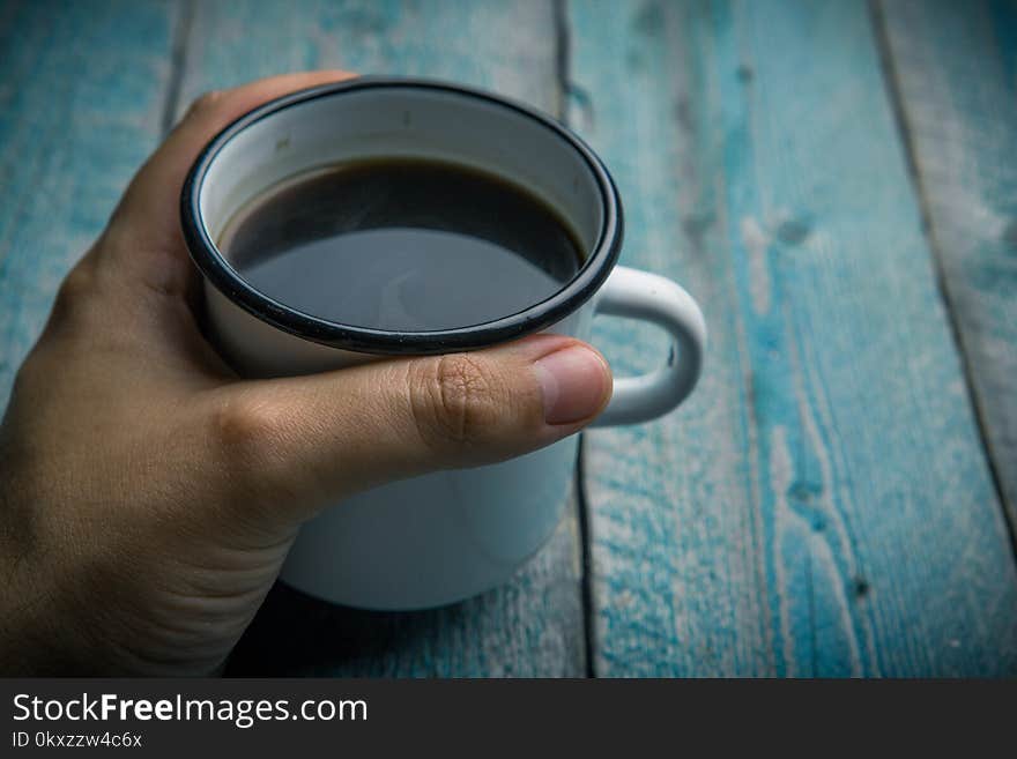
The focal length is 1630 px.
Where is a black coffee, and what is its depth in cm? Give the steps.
Position in the image: (403, 246)
Endpoints: (220, 239), (580, 257)
Span in the image = √((580 - 220)² + (257 - 239)²) = 360 px
Real span ≈ 7.6 cm
Depth = focal length · real span / span in the image = 1630 · 7.6 / 360 = 34.4 cm
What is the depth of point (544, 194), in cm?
34.5
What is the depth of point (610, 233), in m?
0.310
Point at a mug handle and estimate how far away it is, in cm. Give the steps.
Position in the image: (682, 352)
Endpoints: (653, 418), (654, 274)
Span in the image = √((654 - 653)² + (418 - 274)²) = 144 px
Real span ≈ 3.0 cm
Depth = focal length · real span / span in the image = 1630 · 3.0 / 144 = 34.0 cm
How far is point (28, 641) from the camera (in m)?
0.323
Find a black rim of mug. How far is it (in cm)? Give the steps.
Position in the image: (385, 336)
Endpoints: (184, 229), (617, 257)
Span in the image = √((617 - 184)² + (257 - 229)²) = 434 px
Real span ≈ 7.9 cm
Depth = focal length · real span / span in the image = 1630 · 7.9 / 434 = 29.7 cm
